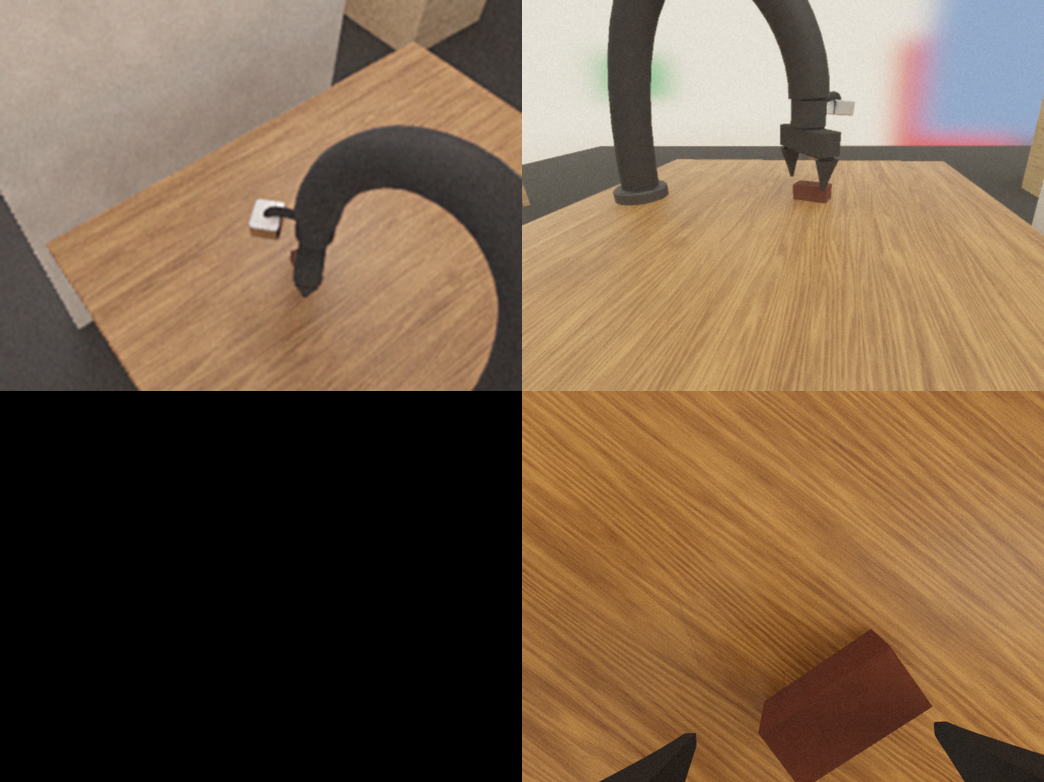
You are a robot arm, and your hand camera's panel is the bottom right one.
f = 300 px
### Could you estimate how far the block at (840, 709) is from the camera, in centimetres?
10.7cm

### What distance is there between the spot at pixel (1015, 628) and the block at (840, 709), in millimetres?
87mm

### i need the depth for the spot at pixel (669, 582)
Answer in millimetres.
131mm

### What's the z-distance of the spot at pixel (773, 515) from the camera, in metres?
0.127m

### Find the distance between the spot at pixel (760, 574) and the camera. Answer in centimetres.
12.9cm

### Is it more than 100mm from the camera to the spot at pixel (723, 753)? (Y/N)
Y

